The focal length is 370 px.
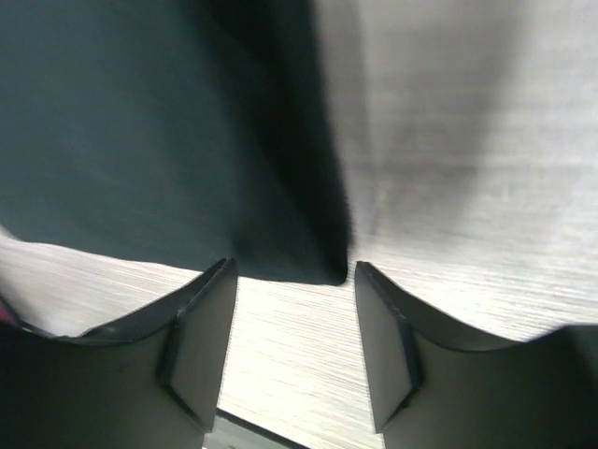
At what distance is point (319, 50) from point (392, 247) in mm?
84

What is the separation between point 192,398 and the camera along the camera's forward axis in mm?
91

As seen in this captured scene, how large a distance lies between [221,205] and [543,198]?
0.126 metres

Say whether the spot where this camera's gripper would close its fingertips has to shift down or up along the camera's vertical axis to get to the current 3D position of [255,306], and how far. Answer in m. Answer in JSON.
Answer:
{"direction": "down", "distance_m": 0.034}

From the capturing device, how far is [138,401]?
63 millimetres

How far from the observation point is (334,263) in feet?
0.553

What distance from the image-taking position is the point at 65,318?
42.6 cm

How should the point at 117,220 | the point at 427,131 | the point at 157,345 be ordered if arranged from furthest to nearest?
the point at 117,220 → the point at 427,131 → the point at 157,345

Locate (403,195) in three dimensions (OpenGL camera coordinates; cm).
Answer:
(3.9, 1.1, -14.0)

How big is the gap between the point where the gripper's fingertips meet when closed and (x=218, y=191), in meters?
0.049

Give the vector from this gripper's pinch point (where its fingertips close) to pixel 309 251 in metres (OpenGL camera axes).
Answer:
(0.007, 0.006, -0.015)

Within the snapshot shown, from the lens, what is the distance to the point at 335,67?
0.405 ft

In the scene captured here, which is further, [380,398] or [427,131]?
[427,131]

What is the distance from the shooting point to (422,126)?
122mm

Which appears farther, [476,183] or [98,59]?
[98,59]

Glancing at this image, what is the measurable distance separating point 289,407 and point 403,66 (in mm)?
270

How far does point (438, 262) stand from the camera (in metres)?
0.151

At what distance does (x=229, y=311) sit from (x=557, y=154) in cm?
12.0

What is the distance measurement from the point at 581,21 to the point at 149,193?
0.589 ft

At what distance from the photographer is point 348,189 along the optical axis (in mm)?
149

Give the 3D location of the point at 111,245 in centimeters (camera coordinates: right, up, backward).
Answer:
(-12.3, -1.4, -23.8)

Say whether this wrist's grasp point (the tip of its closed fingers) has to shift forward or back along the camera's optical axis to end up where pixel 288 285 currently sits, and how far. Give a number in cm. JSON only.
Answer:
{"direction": "forward", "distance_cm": 5.5}

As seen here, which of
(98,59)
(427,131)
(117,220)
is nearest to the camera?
(427,131)

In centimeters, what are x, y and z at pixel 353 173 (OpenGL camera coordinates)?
(2.1, 2.0, -14.4)

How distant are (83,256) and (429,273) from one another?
28.0 cm

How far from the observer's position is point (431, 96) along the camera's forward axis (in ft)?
0.379
